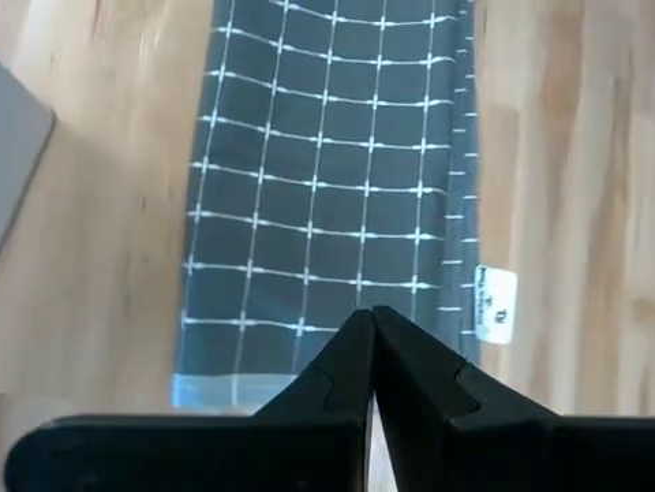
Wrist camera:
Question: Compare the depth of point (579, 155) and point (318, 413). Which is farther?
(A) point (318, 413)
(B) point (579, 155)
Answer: (B)

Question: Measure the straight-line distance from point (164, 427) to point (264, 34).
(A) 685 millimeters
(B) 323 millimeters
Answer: (B)

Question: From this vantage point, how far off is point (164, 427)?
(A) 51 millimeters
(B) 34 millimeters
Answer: (B)

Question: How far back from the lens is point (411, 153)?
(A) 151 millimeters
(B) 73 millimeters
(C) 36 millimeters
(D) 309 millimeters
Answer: (D)

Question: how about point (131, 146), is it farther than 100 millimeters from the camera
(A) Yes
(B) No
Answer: (A)

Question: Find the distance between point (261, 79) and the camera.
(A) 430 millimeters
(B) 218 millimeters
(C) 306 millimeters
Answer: (C)

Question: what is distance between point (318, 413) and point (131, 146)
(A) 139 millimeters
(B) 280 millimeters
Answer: (B)

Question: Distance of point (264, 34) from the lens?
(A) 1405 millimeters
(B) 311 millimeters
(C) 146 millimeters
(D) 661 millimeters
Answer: (B)

